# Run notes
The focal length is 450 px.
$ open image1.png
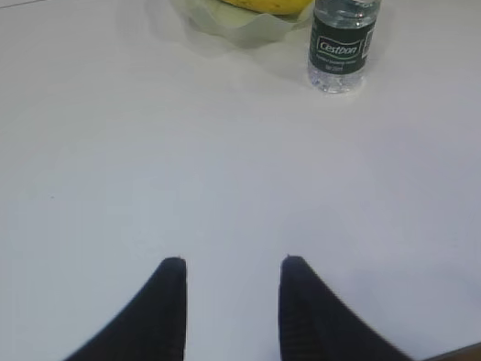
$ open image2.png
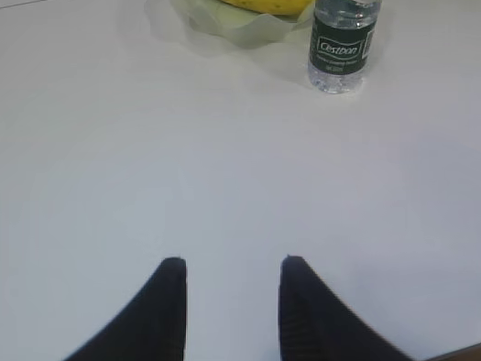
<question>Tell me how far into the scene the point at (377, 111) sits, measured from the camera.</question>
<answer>Approximately 0.465 metres</answer>
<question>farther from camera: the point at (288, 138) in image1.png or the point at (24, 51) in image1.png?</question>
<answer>The point at (24, 51) in image1.png</answer>
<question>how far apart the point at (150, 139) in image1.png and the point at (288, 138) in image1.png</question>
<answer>Approximately 0.139 metres</answer>
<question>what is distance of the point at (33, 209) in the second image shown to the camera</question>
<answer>Approximately 0.406 metres</answer>
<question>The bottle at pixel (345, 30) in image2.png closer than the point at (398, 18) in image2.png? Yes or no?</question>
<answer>Yes</answer>
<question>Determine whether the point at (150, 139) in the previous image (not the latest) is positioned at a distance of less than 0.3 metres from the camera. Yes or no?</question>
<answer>No</answer>
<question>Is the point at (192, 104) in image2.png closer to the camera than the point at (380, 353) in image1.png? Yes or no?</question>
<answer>No</answer>
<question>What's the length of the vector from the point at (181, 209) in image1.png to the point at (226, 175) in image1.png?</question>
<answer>Approximately 0.055 metres</answer>
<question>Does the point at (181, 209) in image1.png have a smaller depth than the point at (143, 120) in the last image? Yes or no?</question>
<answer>Yes</answer>
